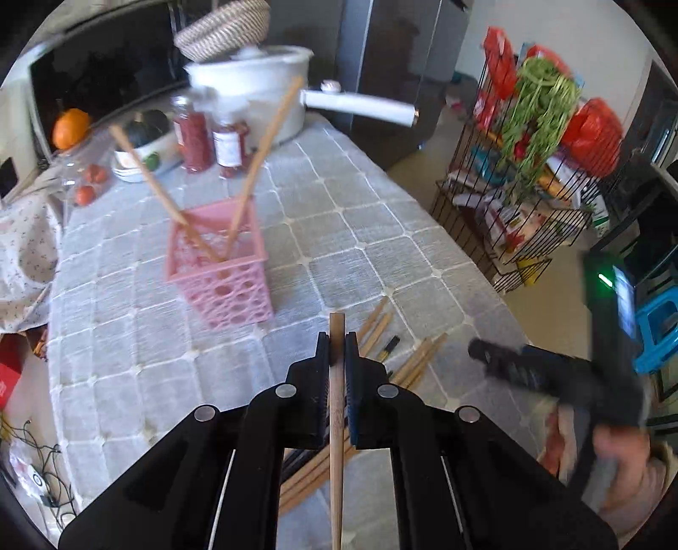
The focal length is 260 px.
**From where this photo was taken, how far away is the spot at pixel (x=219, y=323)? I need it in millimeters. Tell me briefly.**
Seen from the camera, the spot at pixel (x=219, y=323) lies at a depth of 232 mm.

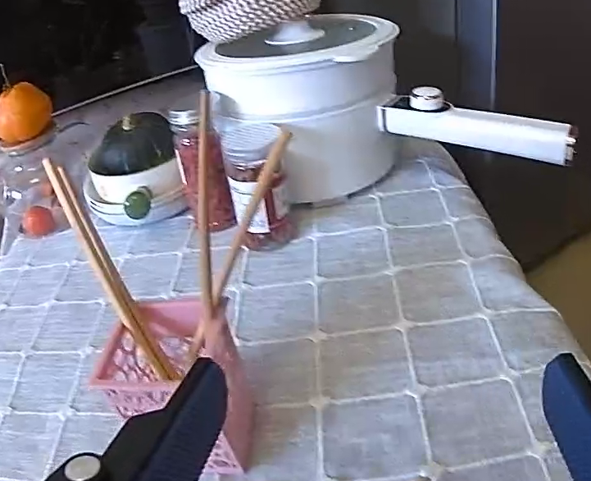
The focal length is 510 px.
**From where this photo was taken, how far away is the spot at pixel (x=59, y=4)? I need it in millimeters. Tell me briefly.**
Seen from the camera, the spot at pixel (x=59, y=4) lies at a depth of 601 mm.

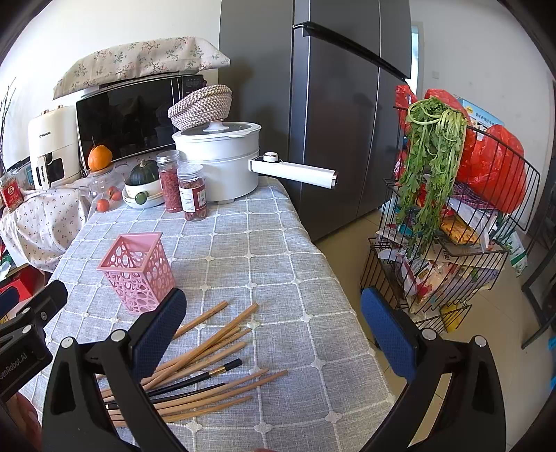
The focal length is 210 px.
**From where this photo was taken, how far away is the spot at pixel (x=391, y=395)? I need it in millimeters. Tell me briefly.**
Seen from the camera, the spot at pixel (x=391, y=395) lies at a depth of 165 mm.

